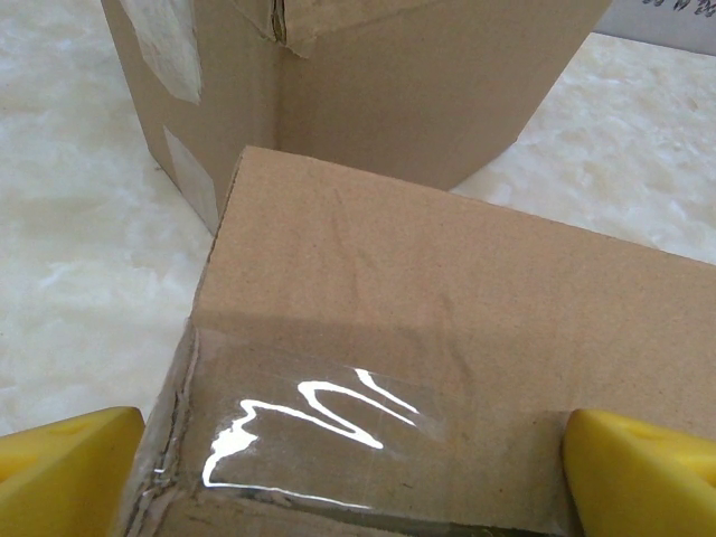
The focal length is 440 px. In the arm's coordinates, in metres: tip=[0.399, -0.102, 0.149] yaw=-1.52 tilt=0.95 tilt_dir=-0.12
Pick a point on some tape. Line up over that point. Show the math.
Tape: at (162, 22)
Where the gripper would land: (354, 432)
Error right in the picture ≈ -0.064 m
Error up in the picture ≈ 0.127 m
Picture right, in the arm's axes = (cos(yaw), sin(yaw)) = (cos(-1.52), sin(-1.52)) = (0.051, -0.999)
Picture up, in the arm's axes = (-sin(yaw), cos(yaw)) = (0.999, 0.051)
Move = error right * picture right + error up * picture up = -0.064 * (0.051, -0.999) + 0.127 * (0.999, 0.051) = (0.124, 0.070) m
New position = tip + move = (0.399, -0.102) + (0.124, 0.070) = (0.523, -0.032) m
Length of the move = sqrt(0.124^2 + 0.070^2) = 0.142 m
Lined up before the move (within 0.02 m)? 0.142 >= 0.02, so no
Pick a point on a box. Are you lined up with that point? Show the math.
Box: at (414, 90)
Where the gripper would land: (354, 432)
Error right in the picture ≈ 0.024 m
Error up in the picture ≈ 0.118 m
Picture right, in the arm's axes = (cos(yaw), sin(yaw)) = (cos(-1.52), sin(-1.52)) = (0.051, -0.999)
Picture up, in the arm's axes = (-sin(yaw), cos(yaw)) = (0.999, 0.051)
Move = error right * picture right + error up * picture up = 0.024 * (0.051, -0.999) + 0.118 * (0.999, 0.051) = (0.119, -0.018) m
New position = tip + move = (0.399, -0.102) + (0.119, -0.018) = (0.518, -0.120) m
Length of the move = sqrt(0.119^2 + (-0.018)^2) = 0.120 m
Lined up (within 0.02 m)? 0.120 >= 0.02, so no
